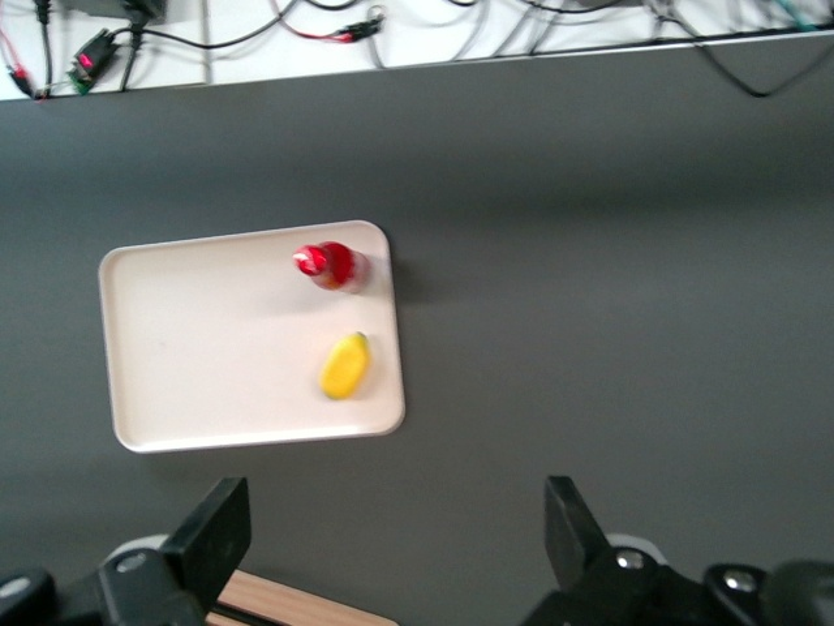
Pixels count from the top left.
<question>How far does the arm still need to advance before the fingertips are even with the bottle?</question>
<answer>40.0 cm</answer>
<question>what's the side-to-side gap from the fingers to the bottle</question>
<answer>Left 8.8 cm</answer>
